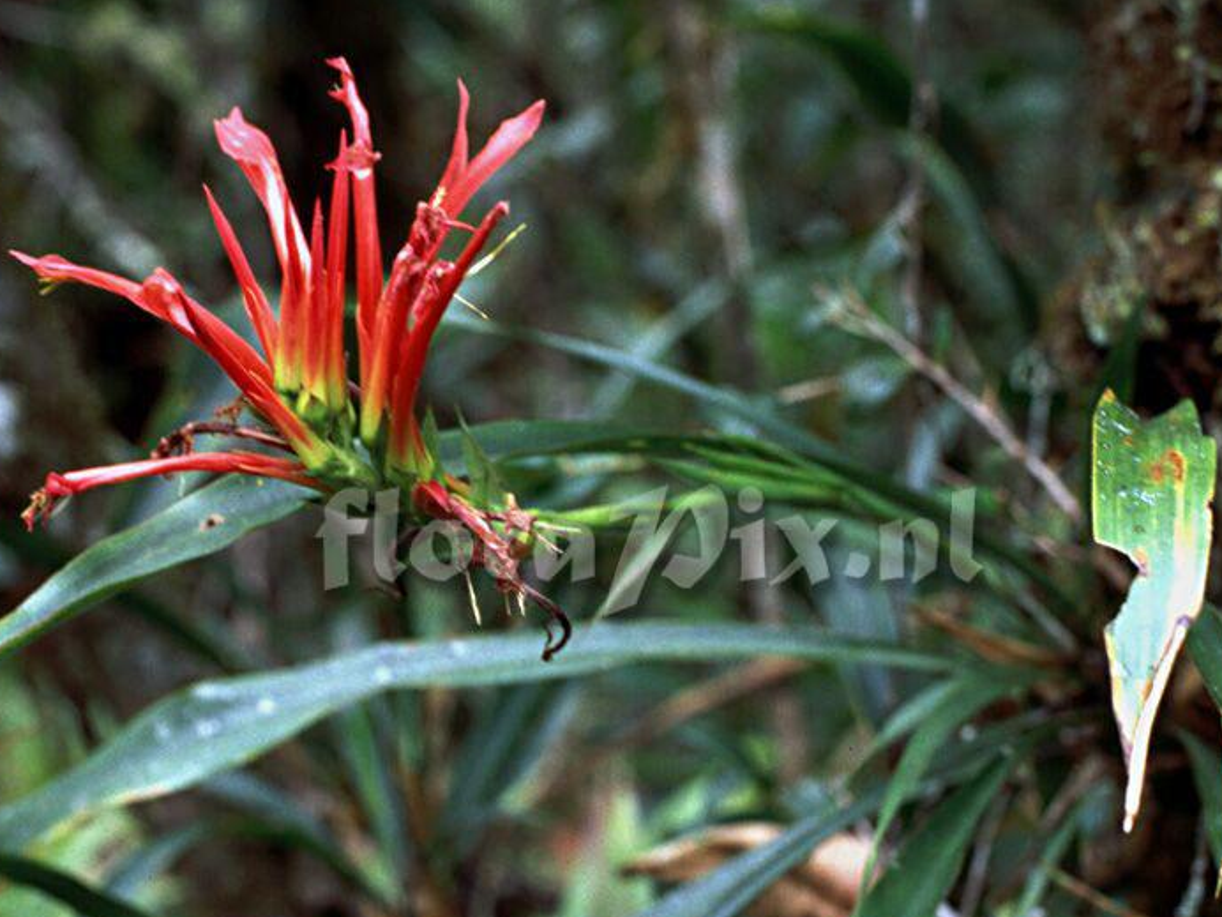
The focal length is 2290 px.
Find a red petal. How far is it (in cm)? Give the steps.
Location: (361, 202)
Edges: (348, 62), (364, 361)
Size in the image = √((364 − 348)² + (361 − 62)²) = 299 px
Actual size ≈ 9.3 cm
Distance = focal length × actual size ÷ size in the image = 2290 × 9.3 ÷ 299 = 71.2 cm
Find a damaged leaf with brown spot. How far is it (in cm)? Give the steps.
Location: (1162, 555)
Edges: (1125, 829), (1157, 416)
Size in the image = √((1157 − 1125)² + (829 − 416)²) = 414 px
Actual size ≈ 12.7 cm
Distance = focal length × actual size ÷ size in the image = 2290 × 12.7 ÷ 414 = 70.2 cm
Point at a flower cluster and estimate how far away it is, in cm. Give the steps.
Location: (316, 333)
Edges: (286, 476), (460, 82)
Size in the image = √((460 − 286)² + (476 − 82)²) = 431 px
Actual size ≈ 13.3 cm
Distance = focal length × actual size ÷ size in the image = 2290 × 13.3 ÷ 431 = 70.7 cm
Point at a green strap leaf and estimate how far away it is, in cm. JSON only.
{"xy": [355, 679], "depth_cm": 95.6}
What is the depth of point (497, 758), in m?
1.224
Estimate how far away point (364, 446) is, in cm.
72.3
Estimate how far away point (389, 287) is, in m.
0.699
